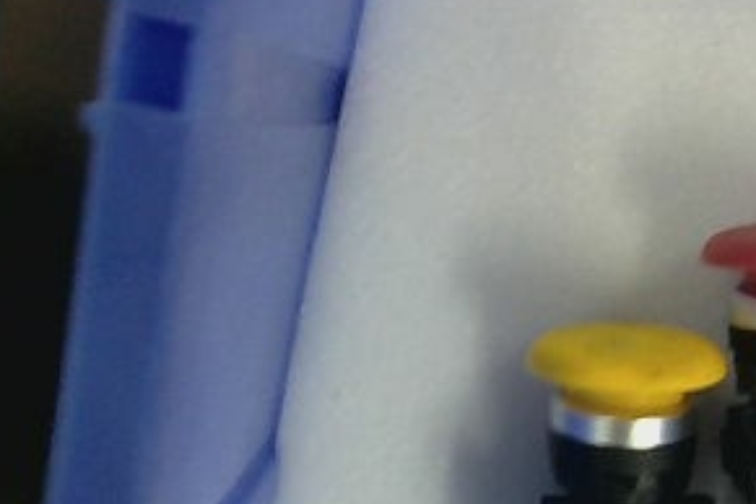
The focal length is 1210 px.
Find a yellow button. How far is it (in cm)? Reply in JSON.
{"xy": [611, 367], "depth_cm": 23.0}
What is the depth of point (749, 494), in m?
0.233
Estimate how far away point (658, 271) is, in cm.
25.7
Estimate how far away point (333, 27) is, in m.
0.220
